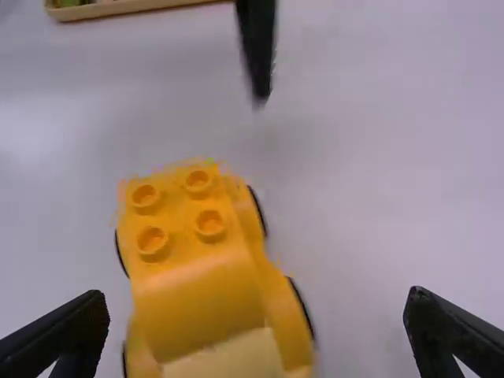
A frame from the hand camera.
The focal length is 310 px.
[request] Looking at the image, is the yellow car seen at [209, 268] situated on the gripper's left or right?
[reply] left
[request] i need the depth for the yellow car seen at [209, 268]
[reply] around 8.3 centimeters
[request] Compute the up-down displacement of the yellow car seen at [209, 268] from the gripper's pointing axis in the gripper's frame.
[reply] up 1.8 centimeters
